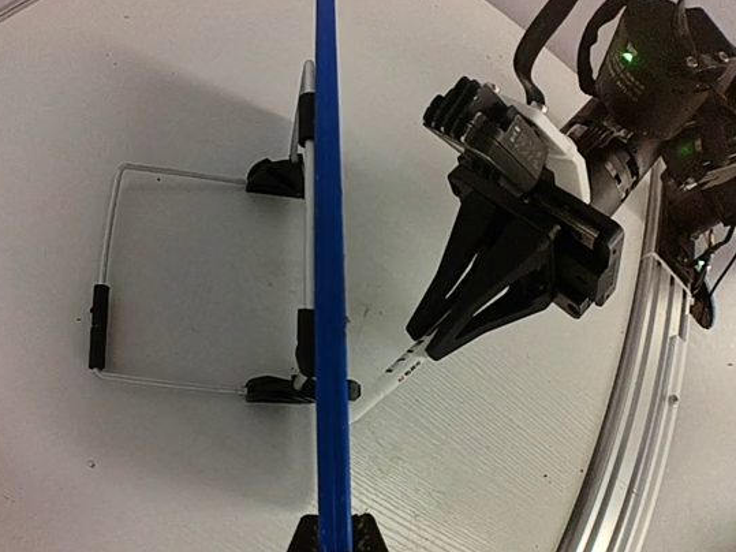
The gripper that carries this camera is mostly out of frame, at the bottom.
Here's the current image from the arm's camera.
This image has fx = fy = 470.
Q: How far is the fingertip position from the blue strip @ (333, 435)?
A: 3.0 cm
